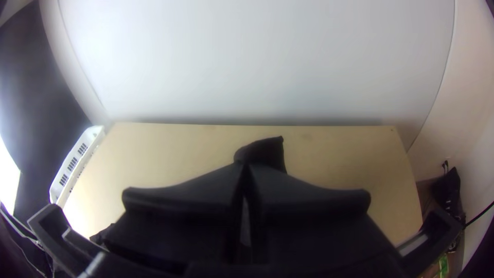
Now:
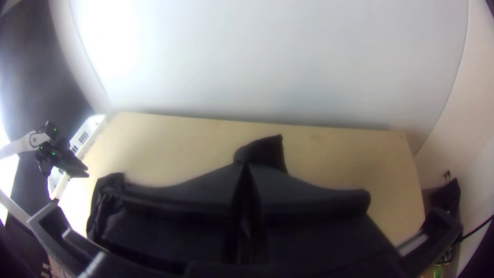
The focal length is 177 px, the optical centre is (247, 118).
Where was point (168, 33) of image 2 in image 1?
[161, 42]
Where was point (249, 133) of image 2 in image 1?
[245, 136]
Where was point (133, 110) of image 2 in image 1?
[130, 119]
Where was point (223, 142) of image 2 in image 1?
[220, 146]
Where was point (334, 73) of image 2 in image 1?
[325, 72]
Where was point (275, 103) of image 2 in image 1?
[269, 106]
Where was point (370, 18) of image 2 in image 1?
[358, 16]
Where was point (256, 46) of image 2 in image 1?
[247, 50]
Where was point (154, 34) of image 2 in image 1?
[147, 43]
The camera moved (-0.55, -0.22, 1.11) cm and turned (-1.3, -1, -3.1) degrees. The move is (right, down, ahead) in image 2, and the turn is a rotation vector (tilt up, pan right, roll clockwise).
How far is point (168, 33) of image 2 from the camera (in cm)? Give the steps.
In image 1: (161, 42)
Lens distortion: too large to triangulate
Estimated depth ≈ 52.0 cm
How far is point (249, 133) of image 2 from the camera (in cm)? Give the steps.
In image 1: (245, 136)
Lens distortion: small
Without the rotation = (245, 136) rotated by (1.3, 1, 3.1) degrees = (247, 132)
Disparity in x = 247 - 249 = -2 px, too small to triangulate
Estimated depth ≈ 50.8 cm
